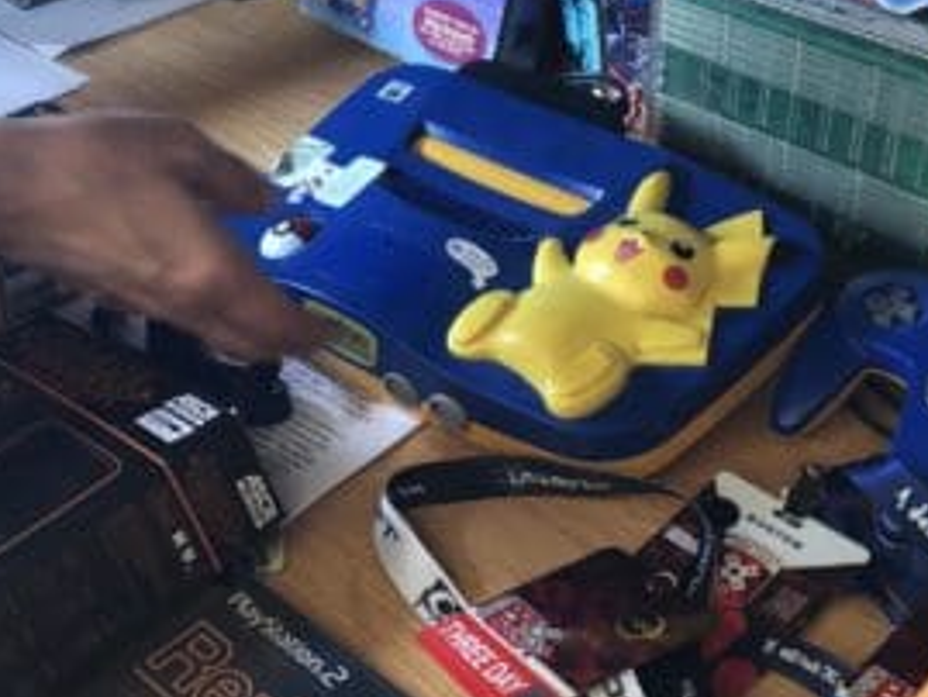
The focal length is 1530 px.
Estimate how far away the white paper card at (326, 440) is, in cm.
77.3
